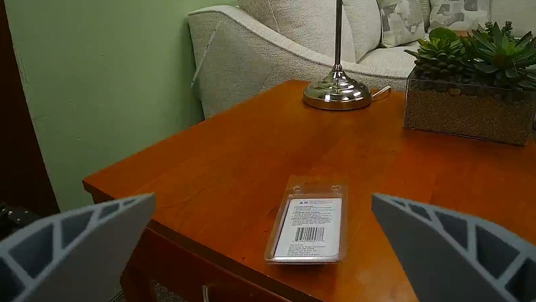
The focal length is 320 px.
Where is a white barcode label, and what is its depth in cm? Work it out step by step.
Position in the image: (309, 237)
Edge pixels: (281, 229), (339, 229)
Apparent size = 339 - 281 = 58 px
Actual size ≈ 5.6 cm
Depth = focal length · actual size / apparent size = 320 · 5.6 / 58 = 30.9 cm
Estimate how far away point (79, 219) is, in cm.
7.7
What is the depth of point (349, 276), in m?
0.270
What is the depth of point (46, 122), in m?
0.740
